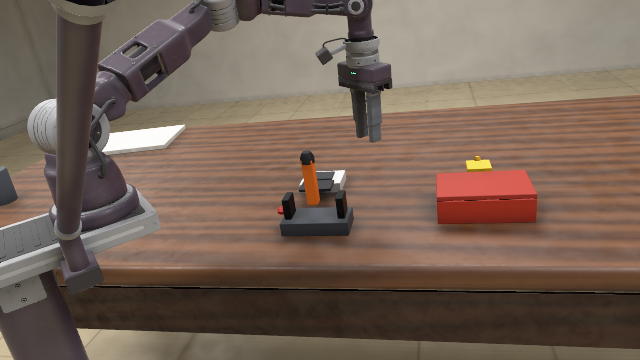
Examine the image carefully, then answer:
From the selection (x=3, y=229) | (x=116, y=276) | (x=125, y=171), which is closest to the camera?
(x=3, y=229)

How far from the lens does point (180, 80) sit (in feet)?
19.90

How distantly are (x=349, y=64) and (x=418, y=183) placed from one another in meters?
0.36

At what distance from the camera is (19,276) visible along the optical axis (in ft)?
2.16

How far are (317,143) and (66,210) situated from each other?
1.03 metres

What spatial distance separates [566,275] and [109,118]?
74.6cm

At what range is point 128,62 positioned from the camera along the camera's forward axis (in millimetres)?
746

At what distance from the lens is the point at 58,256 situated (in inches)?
26.73

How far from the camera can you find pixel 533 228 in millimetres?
904

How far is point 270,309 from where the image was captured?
0.94 meters

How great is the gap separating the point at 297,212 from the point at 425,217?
262 mm

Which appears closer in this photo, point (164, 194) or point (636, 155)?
point (636, 155)

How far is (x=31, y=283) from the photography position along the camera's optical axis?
2.285 ft

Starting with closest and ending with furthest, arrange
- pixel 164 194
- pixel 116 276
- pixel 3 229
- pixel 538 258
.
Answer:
pixel 3 229 < pixel 538 258 < pixel 116 276 < pixel 164 194

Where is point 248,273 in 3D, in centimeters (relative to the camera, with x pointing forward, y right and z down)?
(91.1, -13.2, 17.3)

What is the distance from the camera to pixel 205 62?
5.91 meters

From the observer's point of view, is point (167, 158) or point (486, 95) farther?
point (486, 95)

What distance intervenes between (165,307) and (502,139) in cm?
96.0

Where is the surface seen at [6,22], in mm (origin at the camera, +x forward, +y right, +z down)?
(5933, -3781, -1899)

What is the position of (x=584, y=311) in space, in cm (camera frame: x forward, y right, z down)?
(80.7, 43.4, 21.6)

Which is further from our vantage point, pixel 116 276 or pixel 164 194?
pixel 164 194

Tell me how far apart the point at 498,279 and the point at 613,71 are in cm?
512.7

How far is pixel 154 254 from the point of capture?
100.2 centimetres
